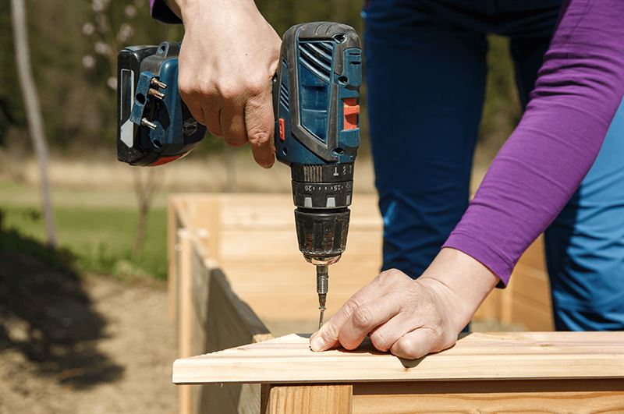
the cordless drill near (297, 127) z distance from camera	36.3 inches
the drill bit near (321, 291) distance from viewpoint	37.3 inches
